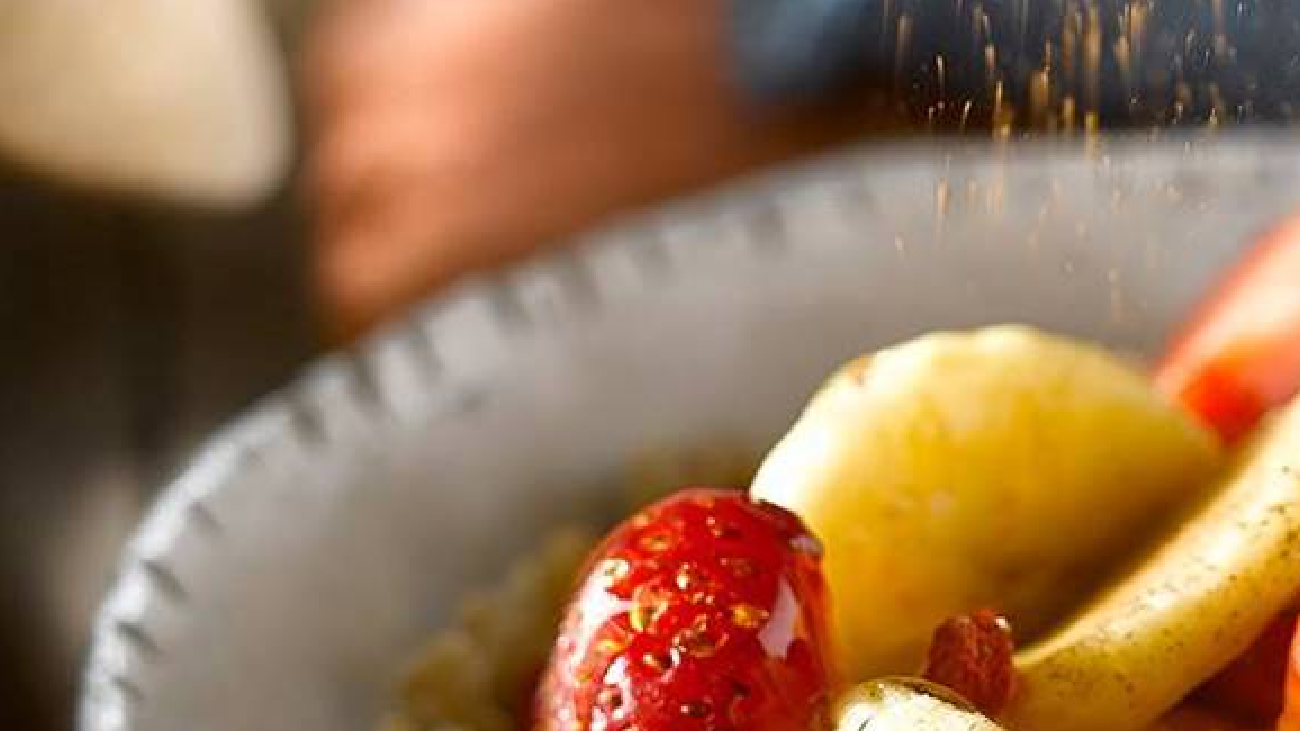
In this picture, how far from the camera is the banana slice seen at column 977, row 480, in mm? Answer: Maybe 374 millimeters.
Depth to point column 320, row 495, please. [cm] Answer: It's 40.9 centimeters away.
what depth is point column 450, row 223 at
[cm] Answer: Close to 51.5 centimeters.
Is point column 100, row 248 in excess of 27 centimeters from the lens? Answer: Yes
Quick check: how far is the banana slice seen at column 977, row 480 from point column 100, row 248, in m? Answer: Roughly 0.204 meters.
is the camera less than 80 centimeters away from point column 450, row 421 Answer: Yes
